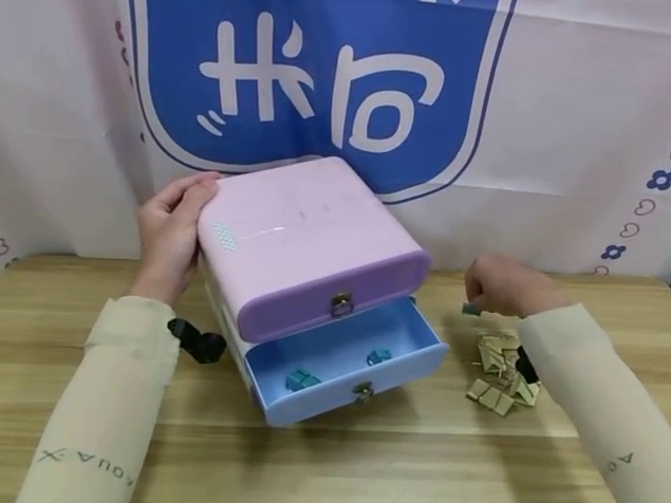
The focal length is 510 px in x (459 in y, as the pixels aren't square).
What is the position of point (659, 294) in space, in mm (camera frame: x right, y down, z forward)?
(498, 74, 765)

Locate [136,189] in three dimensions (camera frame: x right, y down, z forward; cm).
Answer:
(-26.5, -9.0, 69.5)

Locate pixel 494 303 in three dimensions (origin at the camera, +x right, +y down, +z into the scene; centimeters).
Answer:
(18.0, 6.5, 56.9)

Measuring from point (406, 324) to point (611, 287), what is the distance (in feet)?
1.326

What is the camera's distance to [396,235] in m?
0.515

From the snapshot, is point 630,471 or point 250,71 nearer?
point 630,471

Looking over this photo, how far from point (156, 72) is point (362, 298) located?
340 mm

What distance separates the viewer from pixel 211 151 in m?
0.631

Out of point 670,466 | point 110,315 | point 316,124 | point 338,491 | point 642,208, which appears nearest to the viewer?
point 670,466

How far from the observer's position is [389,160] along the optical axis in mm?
629

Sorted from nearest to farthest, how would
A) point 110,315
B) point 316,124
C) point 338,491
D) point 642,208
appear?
point 110,315
point 338,491
point 316,124
point 642,208

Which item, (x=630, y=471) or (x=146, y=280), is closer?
(x=630, y=471)

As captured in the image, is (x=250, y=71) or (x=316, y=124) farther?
(x=316, y=124)

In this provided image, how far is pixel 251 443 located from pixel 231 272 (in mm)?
235

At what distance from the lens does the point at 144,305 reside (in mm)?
457

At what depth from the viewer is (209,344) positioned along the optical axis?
0.488m

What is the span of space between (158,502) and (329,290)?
30.2 centimetres

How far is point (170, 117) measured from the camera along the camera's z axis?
593mm

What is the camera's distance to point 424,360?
50.9cm

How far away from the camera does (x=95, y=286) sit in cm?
73.2

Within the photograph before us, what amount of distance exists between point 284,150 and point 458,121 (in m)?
0.212

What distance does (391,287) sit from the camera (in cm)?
49.7

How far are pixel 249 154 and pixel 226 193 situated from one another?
4.72 inches
